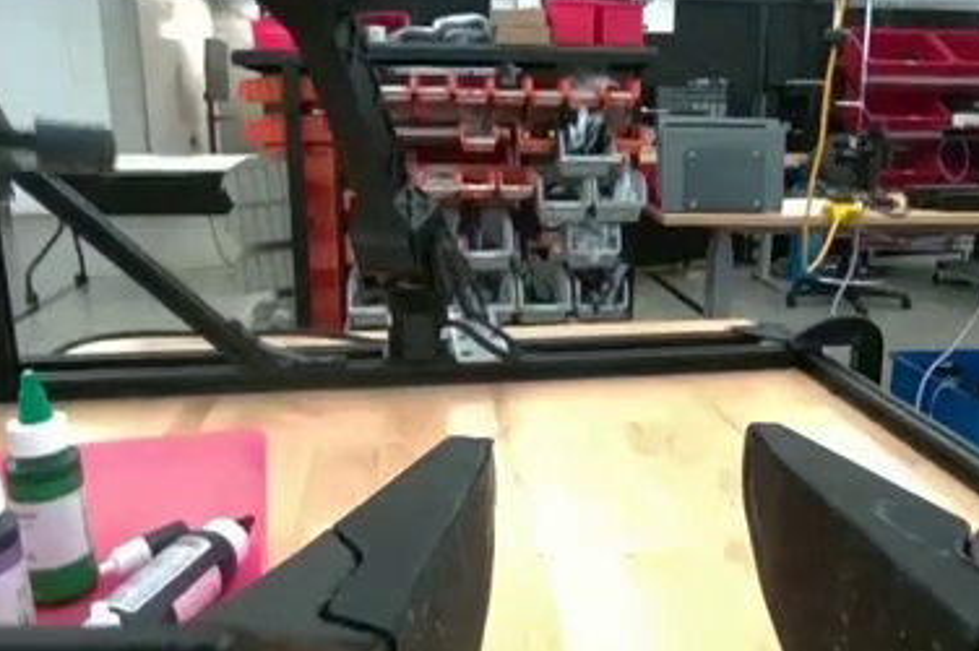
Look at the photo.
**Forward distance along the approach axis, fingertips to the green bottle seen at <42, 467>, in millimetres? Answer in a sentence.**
The along-axis distance from the fingertips to the green bottle seen at <42, 467> works out to 260 millimetres.

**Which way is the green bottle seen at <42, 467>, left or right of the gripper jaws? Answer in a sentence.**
With respect to the fingers, the green bottle seen at <42, 467> is located on the left.

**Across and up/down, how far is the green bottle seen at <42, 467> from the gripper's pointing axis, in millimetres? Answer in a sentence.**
Aligning the claw with the green bottle seen at <42, 467> in the gripper's own frame takes 254 millimetres to the left and 159 millimetres down.

